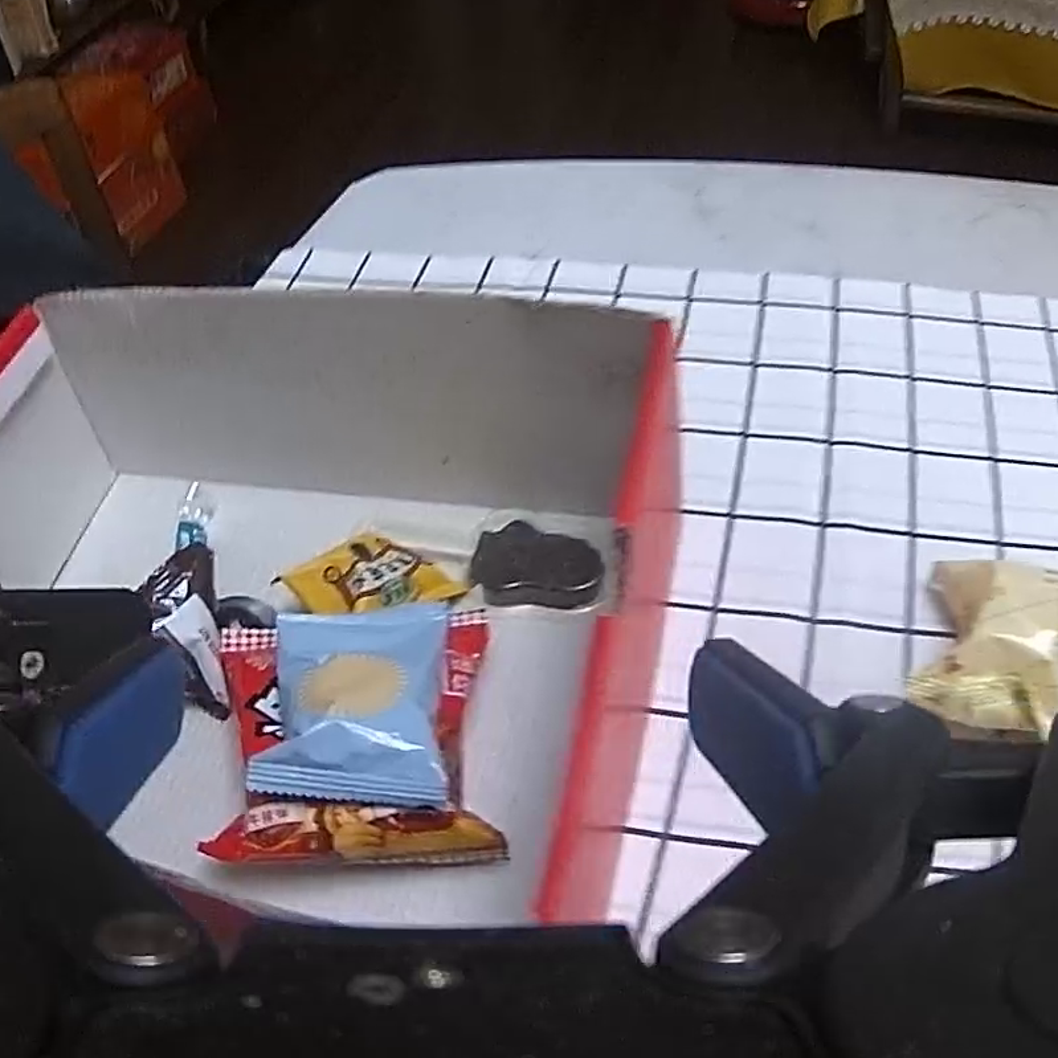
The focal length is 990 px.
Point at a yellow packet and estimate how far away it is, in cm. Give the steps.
Pixel: (370, 574)
Opposite edges: (277, 581), (446, 563)
Size in pixels = sqrt((446 - 277)^2 + (581 - 563)^2) = 170 px
Real size: about 7.0 cm
Distance = focal length * real size / size in pixels = 990 * 7.0 / 170 = 40.8 cm
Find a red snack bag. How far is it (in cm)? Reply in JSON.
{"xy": [354, 825], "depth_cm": 29.1}
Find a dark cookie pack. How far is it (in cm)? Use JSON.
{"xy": [539, 562], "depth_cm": 38.7}
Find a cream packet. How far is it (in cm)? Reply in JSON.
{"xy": [1004, 640], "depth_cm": 28.2}
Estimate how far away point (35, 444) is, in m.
0.425
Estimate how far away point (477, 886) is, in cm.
30.3
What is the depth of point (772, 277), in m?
0.507
